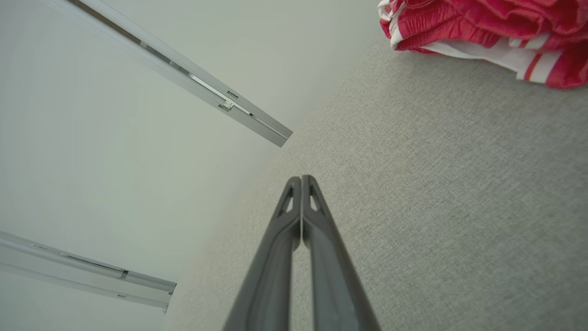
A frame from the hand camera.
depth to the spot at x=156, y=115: 71 cm
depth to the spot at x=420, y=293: 15 cm
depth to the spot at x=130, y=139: 74 cm
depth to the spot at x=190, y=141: 78 cm
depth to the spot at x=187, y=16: 59 cm
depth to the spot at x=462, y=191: 15 cm
